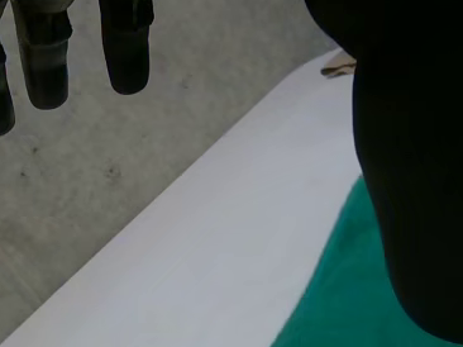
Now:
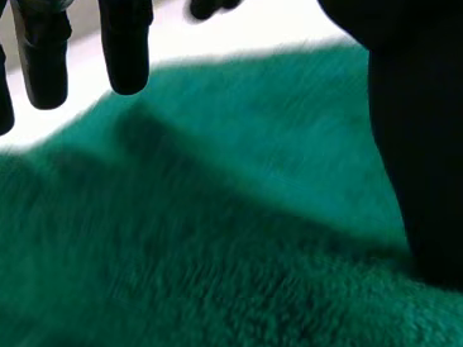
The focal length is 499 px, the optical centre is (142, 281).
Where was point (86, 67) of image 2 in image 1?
[155, 256]
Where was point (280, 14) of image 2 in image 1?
[314, 163]
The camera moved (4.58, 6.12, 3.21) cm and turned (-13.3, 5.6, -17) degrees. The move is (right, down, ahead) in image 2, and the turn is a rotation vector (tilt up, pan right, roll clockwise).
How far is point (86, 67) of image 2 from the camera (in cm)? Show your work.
In image 1: (155, 256)
Lens distortion: small
Corrected for the turn = (155, 256) rotated by (13.3, -5.6, 17) degrees = (131, 136)
Disparity in y = 136 - 67 = 69 px
Pixels from centre = 136 - 281 = -145 px
Depth = (focal length * move down - pixels from centre * move ahead) / disparity = (499 * 6.12 - (-145) * 3.21) / 69 = (3053.88 - (-465.45)) / 69 = 3519.33 / 69 = 51.0 cm
